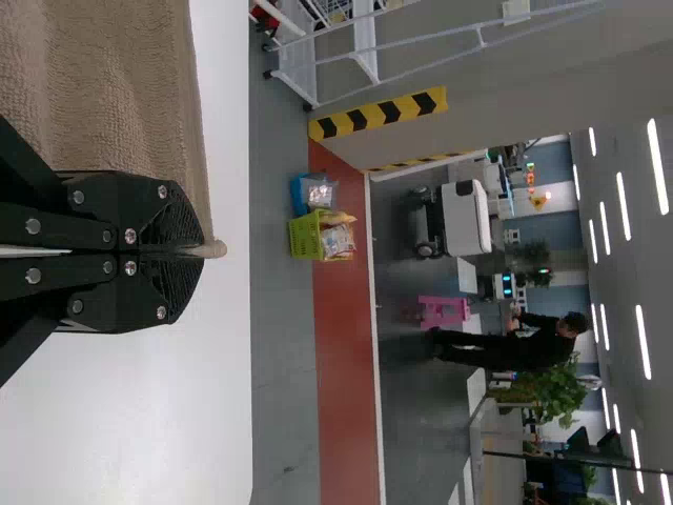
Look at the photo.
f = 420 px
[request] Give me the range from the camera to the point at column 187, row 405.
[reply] It's about 1.3 ft away.
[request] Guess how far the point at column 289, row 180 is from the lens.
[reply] Maybe 7.1 ft.
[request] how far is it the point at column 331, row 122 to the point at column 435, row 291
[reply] Just about 9.9 ft.
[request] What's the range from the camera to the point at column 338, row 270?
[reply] 8.5 ft or so.
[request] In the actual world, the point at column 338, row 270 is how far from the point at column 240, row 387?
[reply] Best guess: 6.9 ft.
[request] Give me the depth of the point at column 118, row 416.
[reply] Depth: 1.1 ft.
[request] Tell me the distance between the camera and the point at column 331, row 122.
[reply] 7.7 ft, roughly.
